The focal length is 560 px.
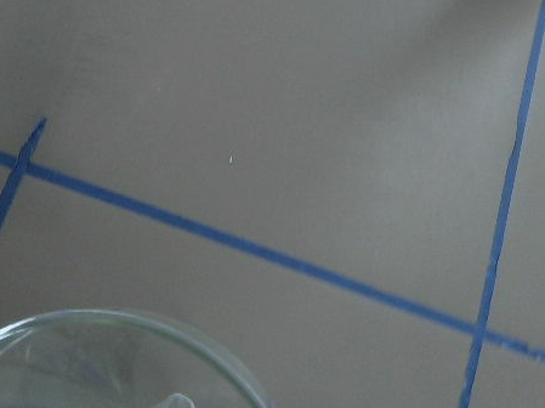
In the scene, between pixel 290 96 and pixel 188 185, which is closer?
pixel 188 185

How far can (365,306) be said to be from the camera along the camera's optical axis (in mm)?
480

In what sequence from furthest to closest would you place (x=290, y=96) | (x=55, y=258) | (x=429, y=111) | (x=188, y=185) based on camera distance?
(x=429, y=111)
(x=290, y=96)
(x=188, y=185)
(x=55, y=258)

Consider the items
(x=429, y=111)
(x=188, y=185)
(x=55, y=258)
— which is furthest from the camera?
(x=429, y=111)

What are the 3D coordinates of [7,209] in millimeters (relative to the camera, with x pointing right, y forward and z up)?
(-195, 411, -4)

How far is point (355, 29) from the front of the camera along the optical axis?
524 mm

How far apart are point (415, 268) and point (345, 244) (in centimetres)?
6.9

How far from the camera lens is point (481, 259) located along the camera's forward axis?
0.517 meters

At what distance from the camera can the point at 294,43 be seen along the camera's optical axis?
50.4 cm

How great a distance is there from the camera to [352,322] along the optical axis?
18.64 inches

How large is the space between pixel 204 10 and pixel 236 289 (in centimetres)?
23.9

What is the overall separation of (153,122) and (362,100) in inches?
7.42

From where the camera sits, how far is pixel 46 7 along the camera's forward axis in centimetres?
44.6

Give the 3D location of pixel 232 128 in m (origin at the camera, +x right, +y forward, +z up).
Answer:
(-0.034, 0.474, 0.064)

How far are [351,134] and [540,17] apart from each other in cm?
25.6

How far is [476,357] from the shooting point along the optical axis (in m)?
0.500

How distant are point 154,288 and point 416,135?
10.74 inches

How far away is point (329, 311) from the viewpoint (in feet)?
1.541

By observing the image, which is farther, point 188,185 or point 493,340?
point 493,340

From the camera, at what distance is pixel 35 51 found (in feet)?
1.434

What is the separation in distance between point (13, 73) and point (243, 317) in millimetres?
259

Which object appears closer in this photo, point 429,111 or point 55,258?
point 55,258

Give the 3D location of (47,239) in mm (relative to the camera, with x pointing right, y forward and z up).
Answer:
(-167, 415, -27)
